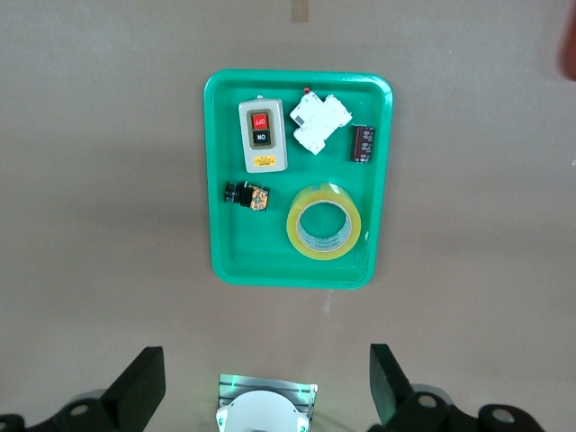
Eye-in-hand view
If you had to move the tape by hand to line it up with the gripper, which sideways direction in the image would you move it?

Left.

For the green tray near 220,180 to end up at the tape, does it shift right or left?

Right.

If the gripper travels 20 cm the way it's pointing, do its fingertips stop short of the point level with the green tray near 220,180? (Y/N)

Y.

